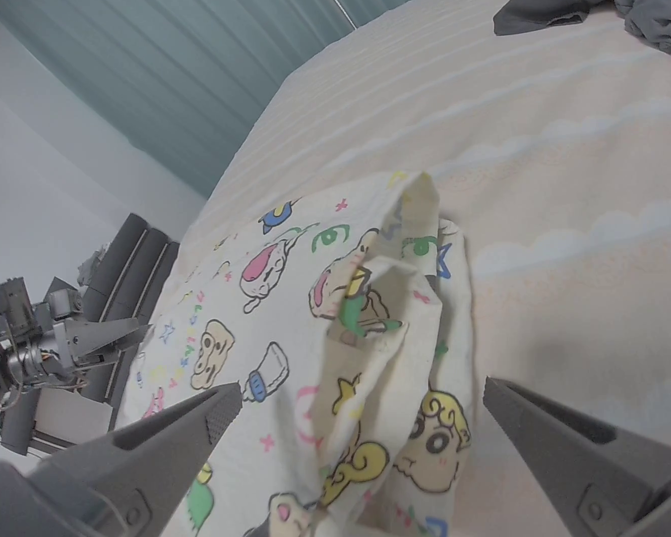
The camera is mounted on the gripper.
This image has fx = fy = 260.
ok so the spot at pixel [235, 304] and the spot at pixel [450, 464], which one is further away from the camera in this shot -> The spot at pixel [235, 304]
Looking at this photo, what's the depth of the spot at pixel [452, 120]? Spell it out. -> Eighteen centimetres
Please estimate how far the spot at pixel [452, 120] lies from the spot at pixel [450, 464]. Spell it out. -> Twenty-two centimetres
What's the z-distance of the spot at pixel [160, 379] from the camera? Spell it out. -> Nineteen centimetres
